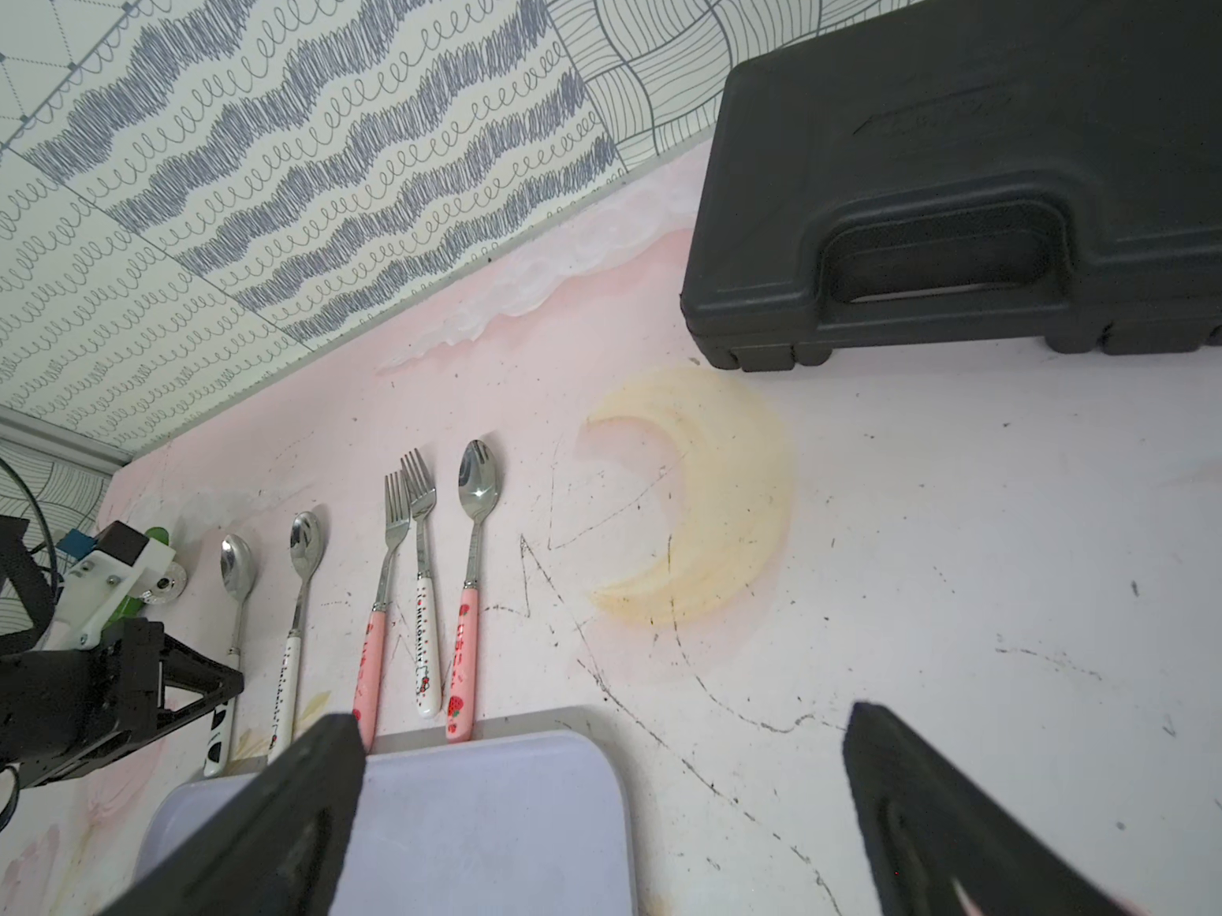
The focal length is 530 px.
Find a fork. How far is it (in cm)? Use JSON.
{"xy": [422, 486], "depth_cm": 41.3}
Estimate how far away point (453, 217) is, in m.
0.51
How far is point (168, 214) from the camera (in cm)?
48.8
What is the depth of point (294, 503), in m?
0.49
